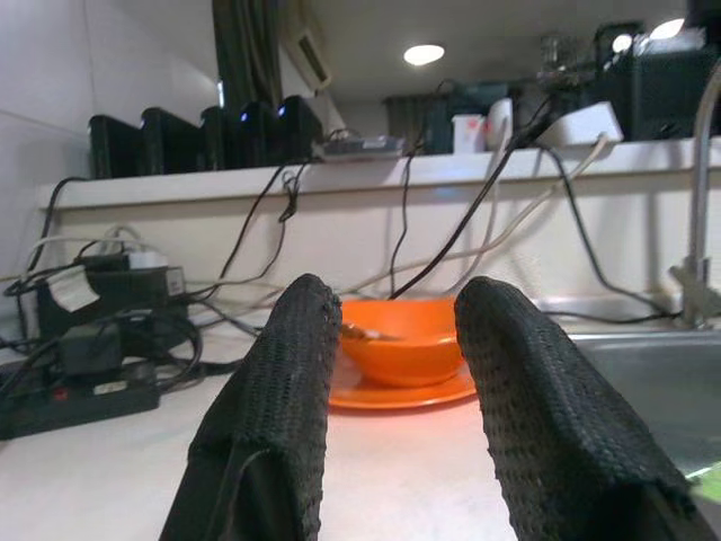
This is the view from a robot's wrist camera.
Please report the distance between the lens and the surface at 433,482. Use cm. About 26.8 cm from the camera.
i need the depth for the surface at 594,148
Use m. Roughly 0.579 m.
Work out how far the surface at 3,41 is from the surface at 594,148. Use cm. Around 82.2 cm, point to point.
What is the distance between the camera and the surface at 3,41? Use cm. 64.2 cm.
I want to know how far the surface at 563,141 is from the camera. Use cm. Approximately 58.2 cm.
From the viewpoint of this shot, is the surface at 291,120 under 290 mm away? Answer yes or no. No
